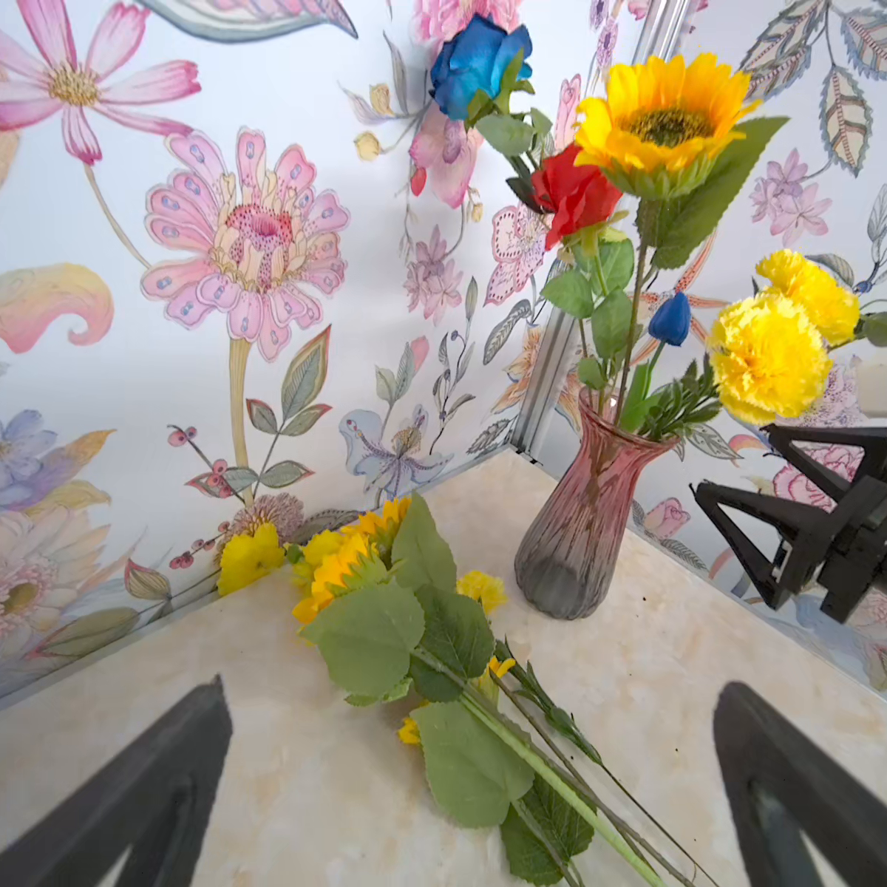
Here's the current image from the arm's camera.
Determine whether the pink vase located at (565, 559) lies to the left or right of the gripper fingers in image coordinates.
[1] left
[2] right
2
The gripper stays where it is. In which sideways direction in the picture should the sunflower located at (654, 134) be moved to line up with it?
[1] right
[2] left
2
Is the sunflower located at (654, 134) located up or down from the pink vase located at (565, 559), as seen in the picture?
[1] down
[2] up
2
From the camera's point of view, does the sunflower located at (654, 134) need to move closer or farther to get to the pink vase located at (565, 559)?
[1] closer
[2] farther
2
